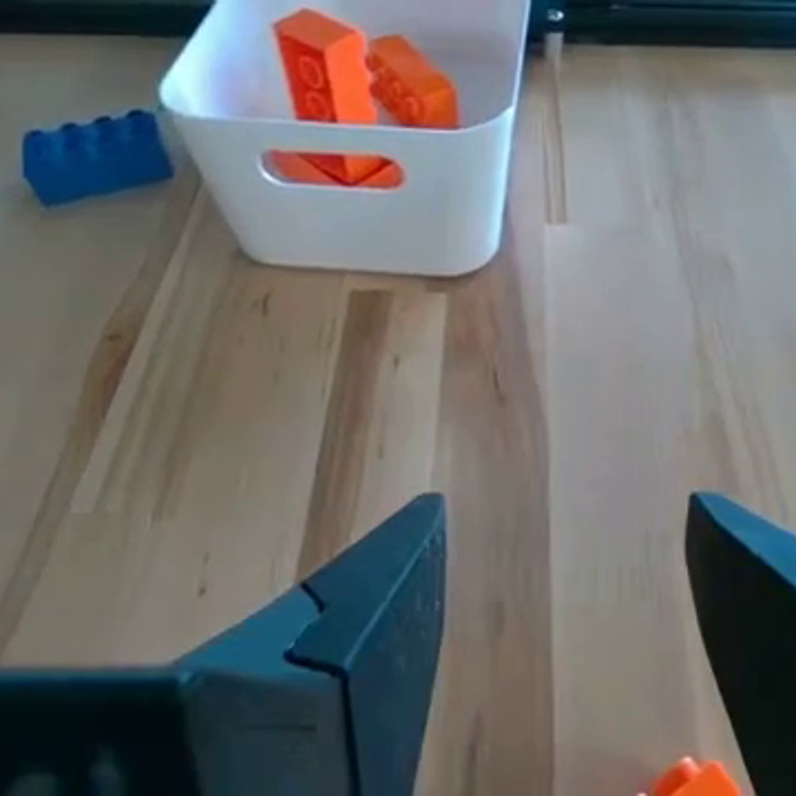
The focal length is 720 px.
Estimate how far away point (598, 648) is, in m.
0.236
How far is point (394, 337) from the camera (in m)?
0.313
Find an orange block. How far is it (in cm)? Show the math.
Position in the image: (416, 91)
Edge pixels: (389, 112), (432, 64)
Span in pixels = √((432 - 389)² + (112 - 64)²) = 64 px
Real span ≈ 3.3 cm
Depth = focal length × real span / span in pixels = 720 × 3.3 / 64 = 37.1 cm
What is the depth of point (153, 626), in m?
0.236
